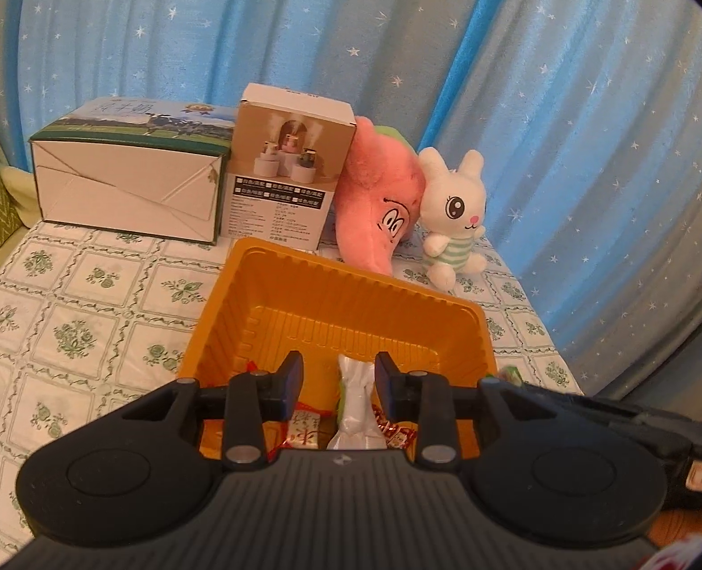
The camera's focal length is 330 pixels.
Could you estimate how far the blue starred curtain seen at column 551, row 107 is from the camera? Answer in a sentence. The blue starred curtain seen at column 551, row 107 is at a depth of 53.7 centimeters.
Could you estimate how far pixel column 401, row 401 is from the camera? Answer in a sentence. Pixel column 401, row 401 is at a depth of 9.9 centimeters.
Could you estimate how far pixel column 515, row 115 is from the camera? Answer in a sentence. Pixel column 515, row 115 is at a depth of 51.1 centimeters.
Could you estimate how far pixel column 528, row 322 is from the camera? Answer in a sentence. Pixel column 528, row 322 is at a depth of 48.9 centimeters.
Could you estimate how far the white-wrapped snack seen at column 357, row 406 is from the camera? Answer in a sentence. The white-wrapped snack seen at column 357, row 406 is at a depth of 27.3 centimeters.
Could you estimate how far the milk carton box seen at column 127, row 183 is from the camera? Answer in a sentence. The milk carton box seen at column 127, row 183 is at a depth of 31.2 centimeters.
